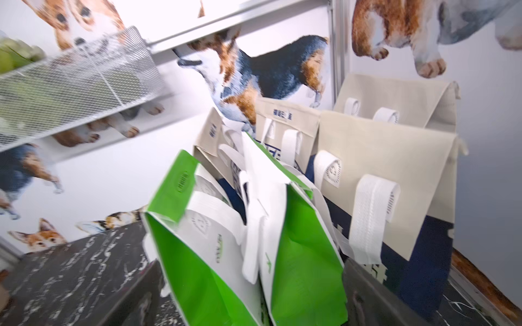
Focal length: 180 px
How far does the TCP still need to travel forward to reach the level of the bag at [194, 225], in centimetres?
Approximately 7.6 centimetres
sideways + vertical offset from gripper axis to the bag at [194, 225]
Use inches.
2.4 inches to the left and 1.8 inches down
